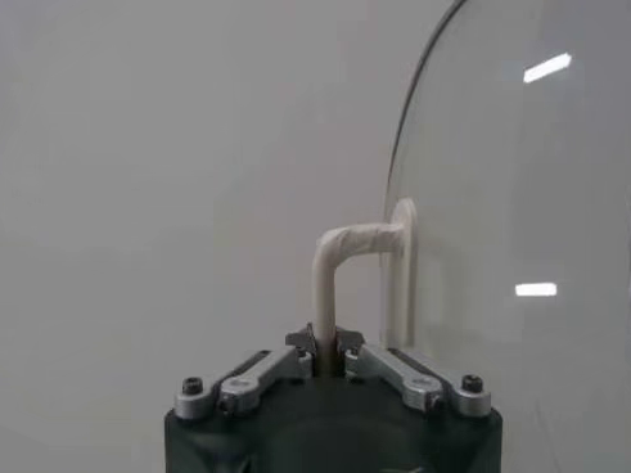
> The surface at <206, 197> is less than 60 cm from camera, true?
Yes
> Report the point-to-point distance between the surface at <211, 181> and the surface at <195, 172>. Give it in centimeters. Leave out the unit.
2.4
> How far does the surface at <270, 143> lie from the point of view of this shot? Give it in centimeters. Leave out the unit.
47.4
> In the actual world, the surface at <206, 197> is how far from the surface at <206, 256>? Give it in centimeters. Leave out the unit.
6.9
